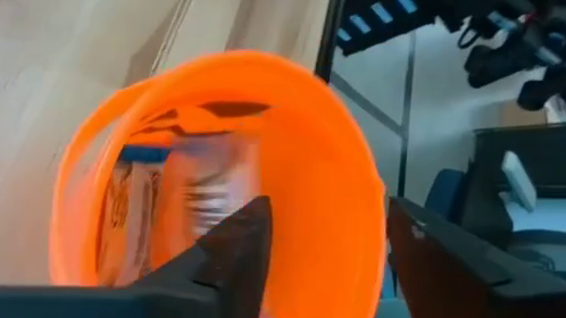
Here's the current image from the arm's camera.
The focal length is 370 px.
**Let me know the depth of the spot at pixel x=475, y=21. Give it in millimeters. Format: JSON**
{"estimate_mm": 453}

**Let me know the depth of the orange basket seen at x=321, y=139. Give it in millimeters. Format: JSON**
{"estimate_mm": 204}

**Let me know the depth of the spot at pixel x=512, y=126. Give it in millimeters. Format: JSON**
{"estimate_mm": 3018}

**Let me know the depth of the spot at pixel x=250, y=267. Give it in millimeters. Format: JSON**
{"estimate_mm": 79}

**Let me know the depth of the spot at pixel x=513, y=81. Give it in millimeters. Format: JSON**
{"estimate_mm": 472}

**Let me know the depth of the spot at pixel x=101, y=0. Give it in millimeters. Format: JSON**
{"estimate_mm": 230}

